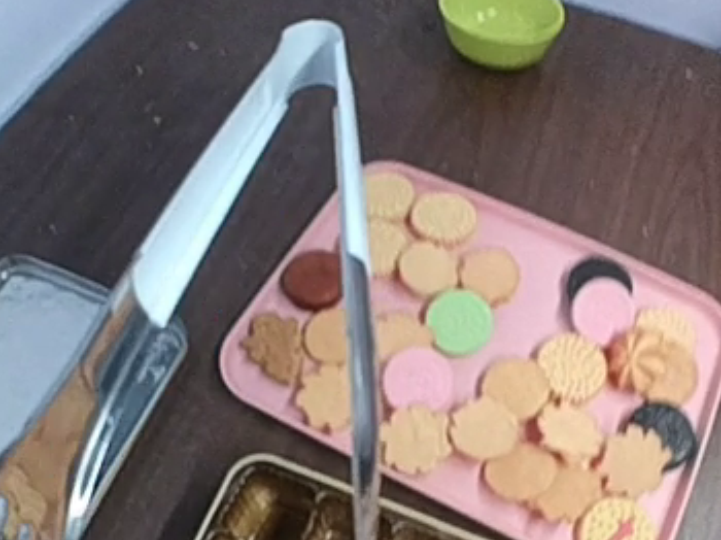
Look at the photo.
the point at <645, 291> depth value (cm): 46
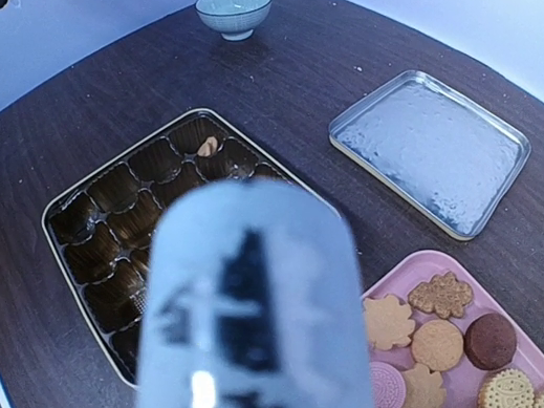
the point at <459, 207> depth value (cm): 31
